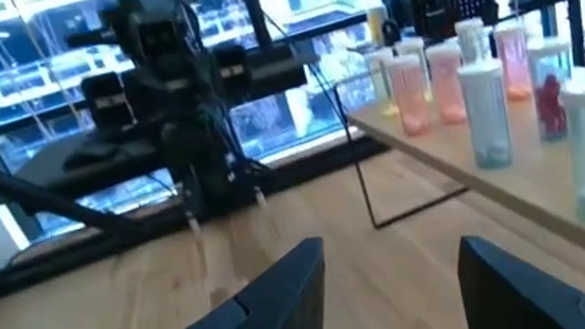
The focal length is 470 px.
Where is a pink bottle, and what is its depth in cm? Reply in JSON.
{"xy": [442, 54], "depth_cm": 36.1}
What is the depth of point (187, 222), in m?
0.72
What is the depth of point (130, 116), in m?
0.53
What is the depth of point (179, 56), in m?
0.56
